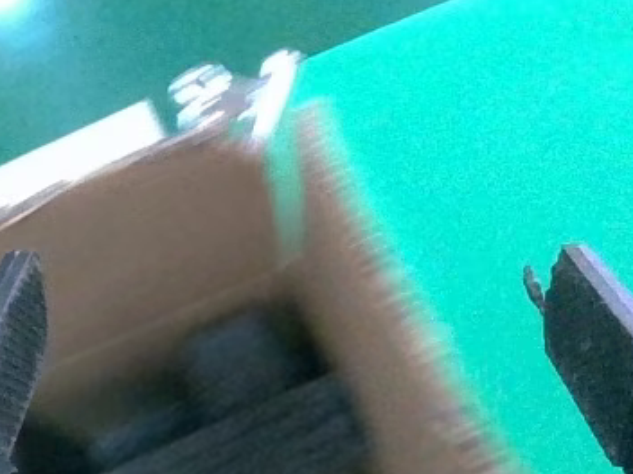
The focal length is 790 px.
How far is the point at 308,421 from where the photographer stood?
14.86 inches

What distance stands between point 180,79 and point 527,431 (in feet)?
0.894

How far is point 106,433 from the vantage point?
383 mm

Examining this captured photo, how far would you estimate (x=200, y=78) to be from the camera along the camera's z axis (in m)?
0.460

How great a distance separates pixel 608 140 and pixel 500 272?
102 mm

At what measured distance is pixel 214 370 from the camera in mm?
383

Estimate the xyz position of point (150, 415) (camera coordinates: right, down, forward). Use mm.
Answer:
(-84, 90, 388)

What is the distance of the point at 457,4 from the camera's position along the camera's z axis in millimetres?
482

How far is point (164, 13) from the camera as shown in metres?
0.473

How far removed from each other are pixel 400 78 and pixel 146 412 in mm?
239

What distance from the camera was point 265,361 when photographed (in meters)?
0.388

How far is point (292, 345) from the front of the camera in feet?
1.287

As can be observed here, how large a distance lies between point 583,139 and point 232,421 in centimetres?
25.3

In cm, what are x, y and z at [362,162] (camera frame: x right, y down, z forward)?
(2.5, -4.2, 44.8)

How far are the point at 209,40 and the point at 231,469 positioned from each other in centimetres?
25.2

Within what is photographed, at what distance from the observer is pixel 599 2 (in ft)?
1.594

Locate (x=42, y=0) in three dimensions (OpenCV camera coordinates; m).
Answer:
(-0.171, -0.148, 0.473)
